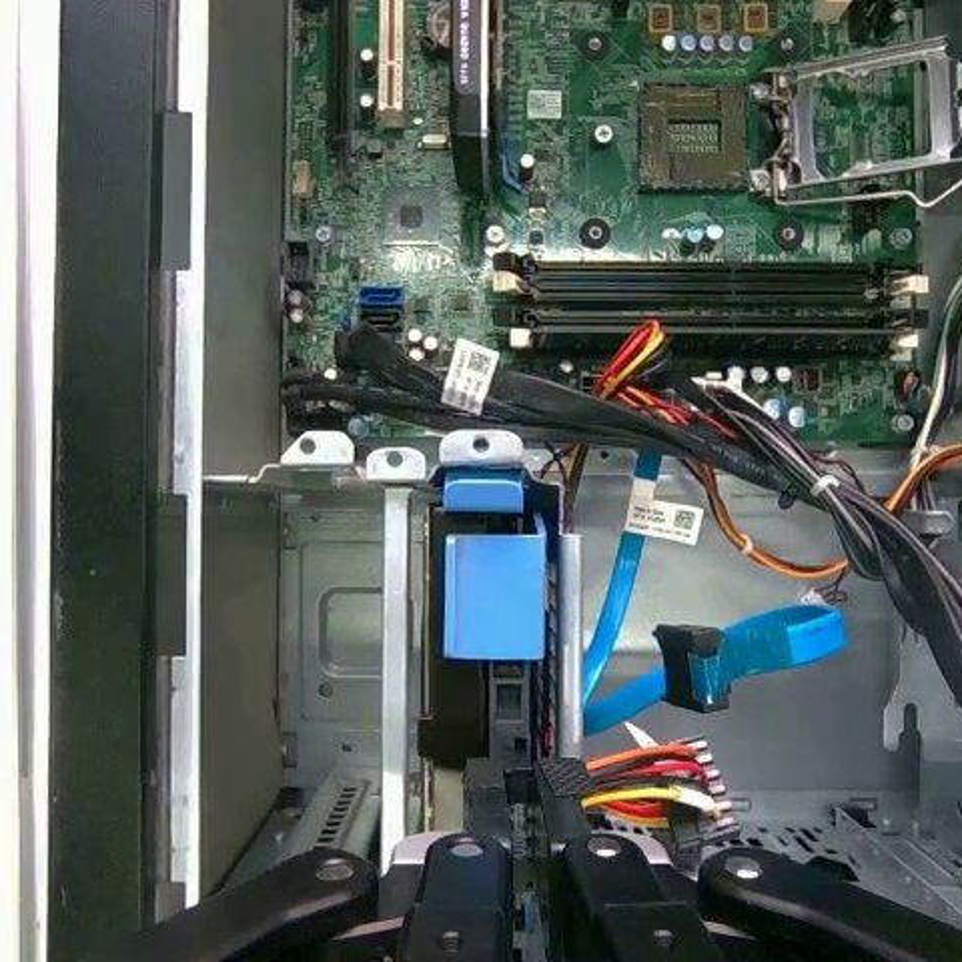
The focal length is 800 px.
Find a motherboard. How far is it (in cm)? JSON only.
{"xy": [530, 179], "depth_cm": 30.7}
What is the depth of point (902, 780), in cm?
31.7
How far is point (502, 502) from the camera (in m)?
0.163
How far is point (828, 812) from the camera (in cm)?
31.5
